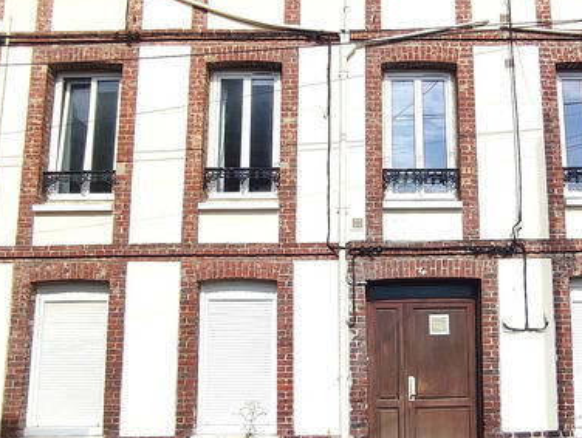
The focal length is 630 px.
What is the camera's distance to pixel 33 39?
964 cm

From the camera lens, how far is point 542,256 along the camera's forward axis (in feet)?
26.2

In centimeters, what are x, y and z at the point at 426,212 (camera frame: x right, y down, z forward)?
(189, -8, 840)

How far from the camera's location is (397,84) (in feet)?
29.7

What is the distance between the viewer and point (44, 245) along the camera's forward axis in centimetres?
904

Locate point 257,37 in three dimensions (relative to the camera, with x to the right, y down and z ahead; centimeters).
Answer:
(-41, -258, 919)

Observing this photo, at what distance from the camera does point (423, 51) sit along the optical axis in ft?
28.9

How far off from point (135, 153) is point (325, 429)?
454 centimetres

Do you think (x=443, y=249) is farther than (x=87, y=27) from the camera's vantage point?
No

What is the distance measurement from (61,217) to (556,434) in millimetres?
7176

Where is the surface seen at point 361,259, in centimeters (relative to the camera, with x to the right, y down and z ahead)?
(98, 54, 830)

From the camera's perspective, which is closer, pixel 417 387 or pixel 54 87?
pixel 417 387

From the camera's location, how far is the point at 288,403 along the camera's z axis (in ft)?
26.4

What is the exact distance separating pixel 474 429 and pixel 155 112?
20.2 ft

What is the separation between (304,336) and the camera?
27.0 feet

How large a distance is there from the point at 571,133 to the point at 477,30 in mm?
2010

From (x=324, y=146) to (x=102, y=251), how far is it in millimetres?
3278

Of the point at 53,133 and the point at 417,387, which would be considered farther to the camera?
the point at 53,133

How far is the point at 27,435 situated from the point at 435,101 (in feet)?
23.1

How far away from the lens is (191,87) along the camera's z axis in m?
9.17

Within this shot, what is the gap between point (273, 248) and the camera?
850cm
